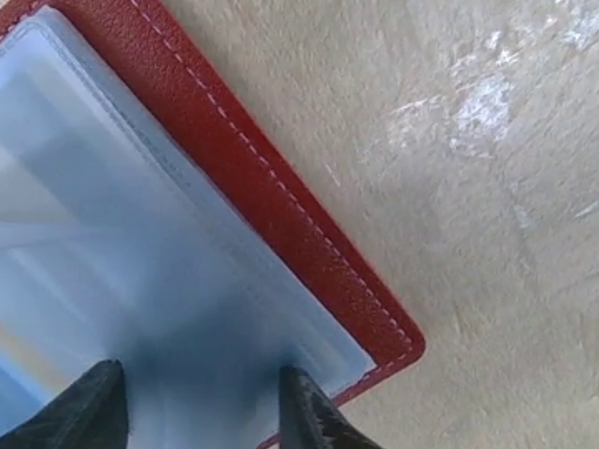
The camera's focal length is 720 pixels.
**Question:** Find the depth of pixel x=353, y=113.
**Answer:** approximately 0.134 m

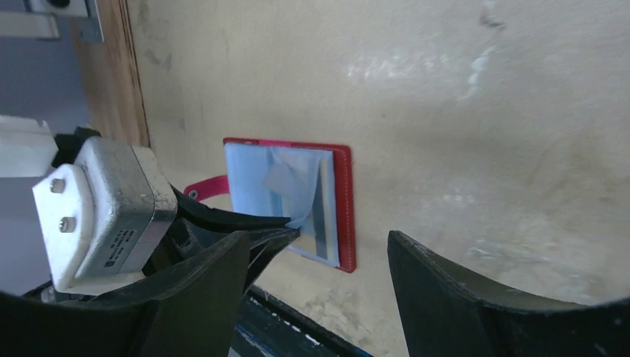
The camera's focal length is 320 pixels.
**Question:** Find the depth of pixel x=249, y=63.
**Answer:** approximately 0.281 m

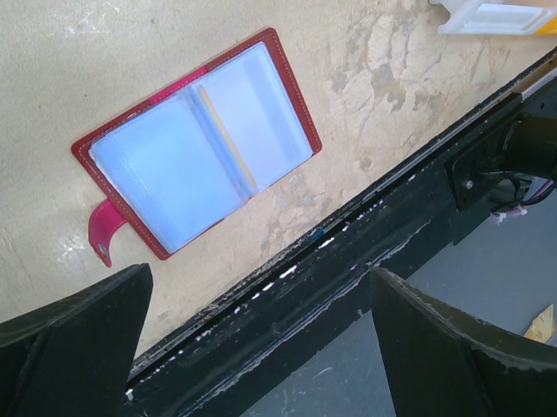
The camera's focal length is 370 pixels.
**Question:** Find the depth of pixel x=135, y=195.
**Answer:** approximately 0.253 m

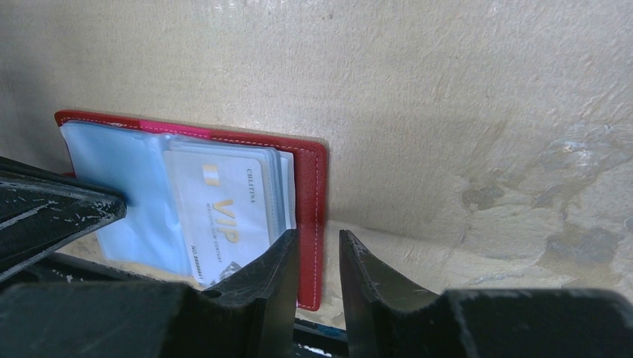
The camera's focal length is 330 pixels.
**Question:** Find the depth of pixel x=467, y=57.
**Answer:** approximately 0.115 m

